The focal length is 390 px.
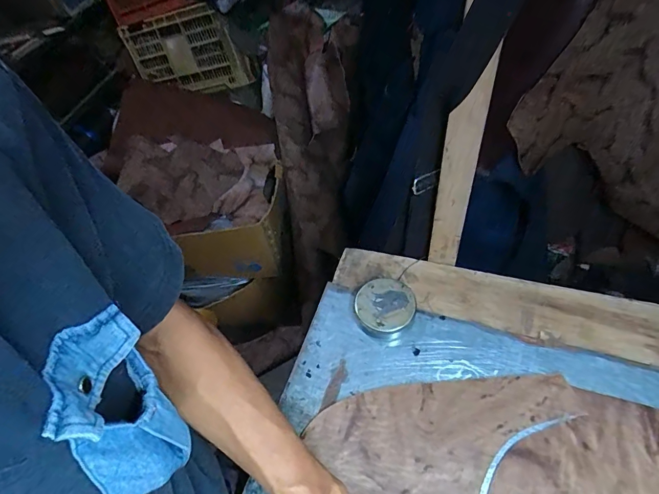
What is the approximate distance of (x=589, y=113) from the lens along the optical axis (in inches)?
40.19

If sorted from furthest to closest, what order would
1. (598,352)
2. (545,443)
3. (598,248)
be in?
(598,248) → (598,352) → (545,443)

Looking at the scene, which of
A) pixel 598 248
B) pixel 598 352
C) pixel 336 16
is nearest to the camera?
pixel 598 352

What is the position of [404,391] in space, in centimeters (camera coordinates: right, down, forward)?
(8.5, 16.3, 44.1)

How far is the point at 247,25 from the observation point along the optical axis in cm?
135.4

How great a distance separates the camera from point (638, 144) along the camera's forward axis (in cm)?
106.3

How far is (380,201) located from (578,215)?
0.683 metres

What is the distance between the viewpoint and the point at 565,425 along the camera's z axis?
0.407m

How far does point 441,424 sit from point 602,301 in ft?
0.881

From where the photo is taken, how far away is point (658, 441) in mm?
390

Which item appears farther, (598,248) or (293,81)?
(598,248)

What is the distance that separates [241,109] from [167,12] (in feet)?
1.382

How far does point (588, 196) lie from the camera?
1.241 m

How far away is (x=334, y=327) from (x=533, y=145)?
82.3 cm

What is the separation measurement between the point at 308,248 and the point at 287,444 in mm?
1075

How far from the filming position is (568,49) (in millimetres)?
920

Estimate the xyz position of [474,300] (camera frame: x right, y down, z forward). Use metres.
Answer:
(0.191, 0.070, 0.516)

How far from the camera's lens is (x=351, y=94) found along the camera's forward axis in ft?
4.277

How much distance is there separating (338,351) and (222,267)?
952mm

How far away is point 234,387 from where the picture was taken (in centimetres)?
35.3

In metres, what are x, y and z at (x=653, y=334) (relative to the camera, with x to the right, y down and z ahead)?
(0.382, 0.104, 0.463)

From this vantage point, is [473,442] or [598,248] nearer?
[473,442]
